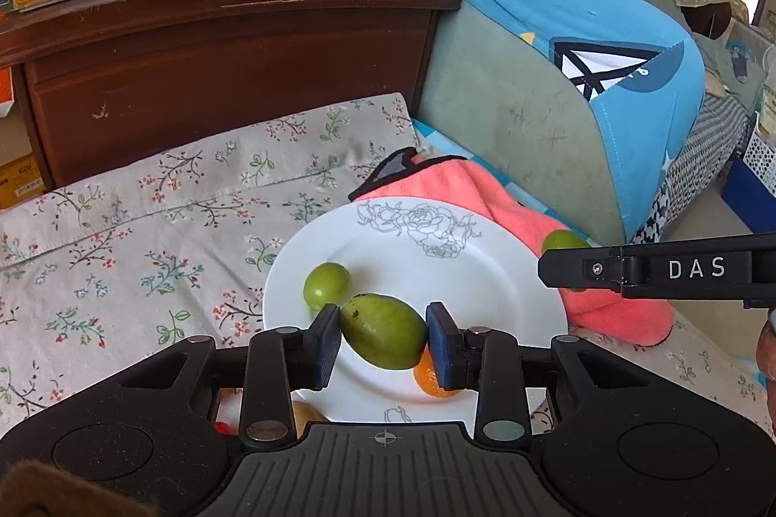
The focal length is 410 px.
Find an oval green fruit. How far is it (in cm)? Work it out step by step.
Position in the image: (387, 333)
Edges: (371, 363), (393, 297)
Apparent size = √((393 - 371)² + (363 - 297)²) = 70 px
Physical size ≈ 2.6 cm
Depth = focal length × physical size / apparent size = 410 × 2.6 / 70 = 15.2 cm
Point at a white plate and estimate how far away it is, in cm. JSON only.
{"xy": [414, 250], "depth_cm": 30.6}
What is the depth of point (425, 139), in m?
0.472
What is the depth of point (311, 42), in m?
0.365
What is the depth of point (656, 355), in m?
0.266
